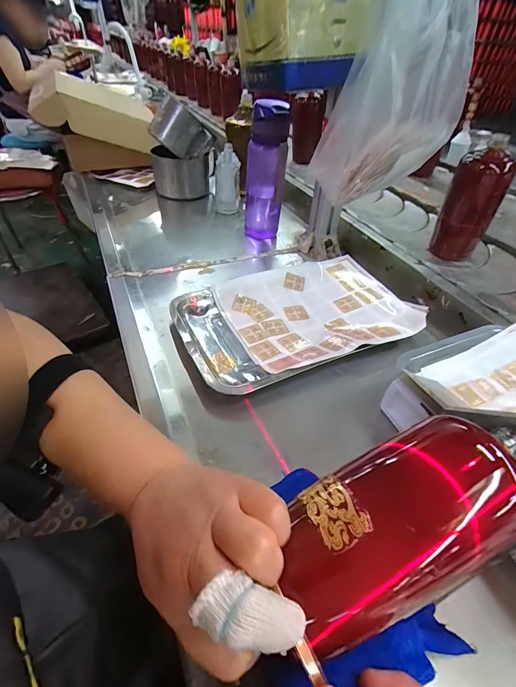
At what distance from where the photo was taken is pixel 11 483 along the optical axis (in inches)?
9.47

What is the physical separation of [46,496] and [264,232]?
0.590m

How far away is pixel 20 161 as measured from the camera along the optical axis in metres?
1.486

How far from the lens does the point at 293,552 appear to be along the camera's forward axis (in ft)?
0.652

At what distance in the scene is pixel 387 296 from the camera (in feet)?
1.779

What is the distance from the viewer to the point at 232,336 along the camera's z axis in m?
0.468

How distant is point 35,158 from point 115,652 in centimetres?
185.5

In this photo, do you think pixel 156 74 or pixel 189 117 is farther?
pixel 156 74

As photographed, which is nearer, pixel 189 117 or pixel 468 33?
pixel 468 33

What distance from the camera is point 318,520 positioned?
19.5 cm

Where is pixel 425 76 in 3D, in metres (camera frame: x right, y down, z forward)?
(0.181, -0.288, 0.364)

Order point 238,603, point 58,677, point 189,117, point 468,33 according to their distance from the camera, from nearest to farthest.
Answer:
1. point 238,603
2. point 58,677
3. point 468,33
4. point 189,117

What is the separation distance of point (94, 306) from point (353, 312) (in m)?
1.200

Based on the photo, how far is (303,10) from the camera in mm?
368

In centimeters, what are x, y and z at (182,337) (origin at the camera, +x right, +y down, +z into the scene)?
(-9.9, -0.8, 44.4)

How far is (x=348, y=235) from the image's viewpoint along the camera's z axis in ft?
2.225

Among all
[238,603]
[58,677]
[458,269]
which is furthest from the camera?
[458,269]

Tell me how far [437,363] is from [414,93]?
30.2cm

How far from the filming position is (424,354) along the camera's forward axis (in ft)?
1.241

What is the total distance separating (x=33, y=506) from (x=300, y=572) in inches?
7.93

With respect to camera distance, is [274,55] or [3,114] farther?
[3,114]

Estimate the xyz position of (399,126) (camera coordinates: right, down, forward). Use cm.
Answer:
(16.9, -26.0, 40.5)

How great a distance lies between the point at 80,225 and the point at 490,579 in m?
2.510
